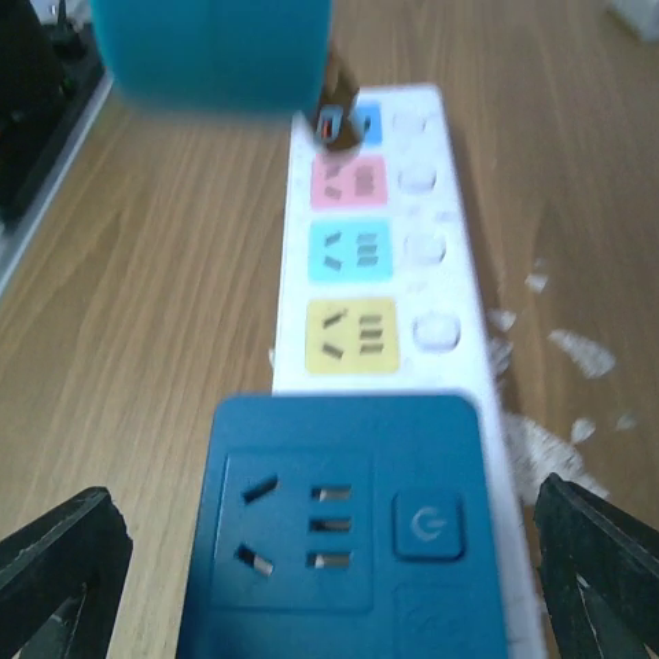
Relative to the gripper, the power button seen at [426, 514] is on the right.
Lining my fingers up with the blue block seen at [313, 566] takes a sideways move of 0.3 cm left.
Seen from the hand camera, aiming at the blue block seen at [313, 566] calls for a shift down.
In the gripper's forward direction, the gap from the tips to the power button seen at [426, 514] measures 0.6 cm.
